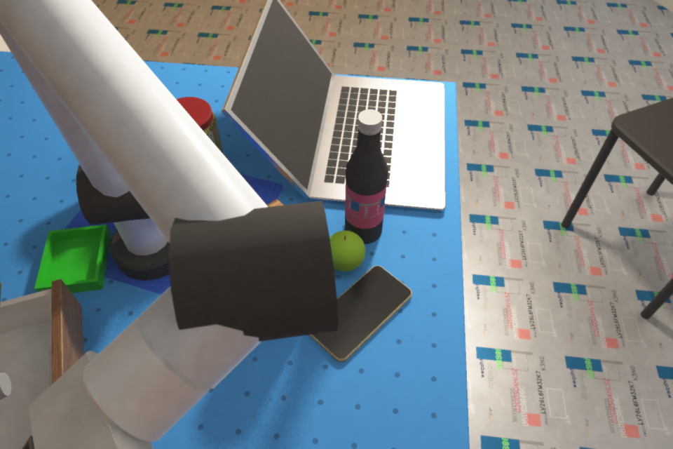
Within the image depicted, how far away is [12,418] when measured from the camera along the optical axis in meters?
0.643

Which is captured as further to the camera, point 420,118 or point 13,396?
point 420,118

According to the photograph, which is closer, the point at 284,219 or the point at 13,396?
the point at 284,219

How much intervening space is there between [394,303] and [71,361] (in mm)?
424

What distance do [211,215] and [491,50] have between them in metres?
2.429

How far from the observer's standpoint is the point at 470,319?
1.596 metres

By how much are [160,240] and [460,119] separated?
65.19 inches

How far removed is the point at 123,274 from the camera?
2.611ft

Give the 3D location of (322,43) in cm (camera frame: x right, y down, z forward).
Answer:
(-6.8, -85.9, 251.0)

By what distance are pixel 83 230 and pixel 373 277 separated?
0.457m

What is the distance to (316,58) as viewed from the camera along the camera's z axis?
3.389 ft

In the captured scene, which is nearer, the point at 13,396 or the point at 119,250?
the point at 13,396

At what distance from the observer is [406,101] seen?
103.0cm

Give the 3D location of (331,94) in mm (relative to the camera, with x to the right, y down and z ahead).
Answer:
(-9, -258, 1045)

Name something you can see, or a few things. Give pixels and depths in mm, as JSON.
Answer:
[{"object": "bottle", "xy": [366, 180], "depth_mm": 719}, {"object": "laptop", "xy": [324, 118], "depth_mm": 993}]

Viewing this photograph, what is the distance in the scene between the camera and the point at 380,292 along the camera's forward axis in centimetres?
76.5

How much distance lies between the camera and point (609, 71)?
2365 millimetres

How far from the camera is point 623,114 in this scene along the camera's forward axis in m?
1.480
